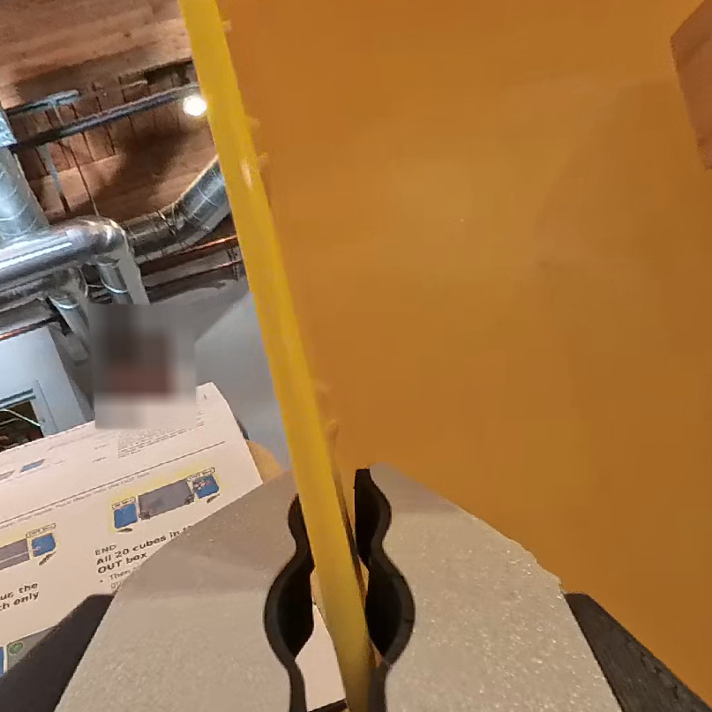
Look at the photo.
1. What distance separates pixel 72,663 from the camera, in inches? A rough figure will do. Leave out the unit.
3
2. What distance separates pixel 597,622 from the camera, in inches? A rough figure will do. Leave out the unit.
3
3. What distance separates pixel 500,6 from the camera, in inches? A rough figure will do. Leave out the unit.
9
